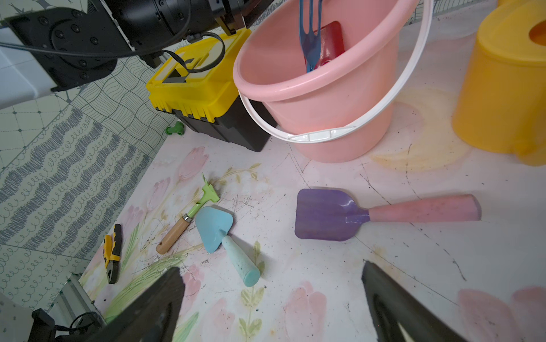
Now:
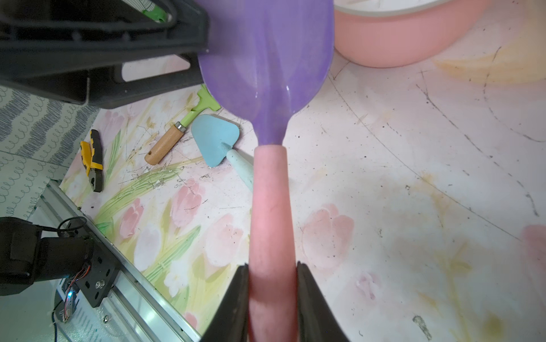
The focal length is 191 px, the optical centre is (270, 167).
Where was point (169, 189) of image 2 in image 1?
hidden
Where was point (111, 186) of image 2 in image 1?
[124, 276]
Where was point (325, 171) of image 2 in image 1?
[300, 250]
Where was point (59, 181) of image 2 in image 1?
[79, 275]
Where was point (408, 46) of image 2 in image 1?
[342, 152]
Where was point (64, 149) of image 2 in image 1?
[90, 243]
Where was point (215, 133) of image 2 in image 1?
[214, 221]
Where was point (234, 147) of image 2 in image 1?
[228, 233]
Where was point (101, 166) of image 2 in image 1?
[119, 257]
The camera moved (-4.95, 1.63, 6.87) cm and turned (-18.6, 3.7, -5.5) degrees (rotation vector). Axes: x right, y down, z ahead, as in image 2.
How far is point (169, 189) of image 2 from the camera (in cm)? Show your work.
Same point in image 1: hidden, so can't triangulate
Depth ≈ 33.1 cm
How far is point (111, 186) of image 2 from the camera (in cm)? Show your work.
Same point in image 1: (124, 276)
Lens distortion: small, but non-square pixels can throw off triangulation
Depth ≈ 39.9 cm
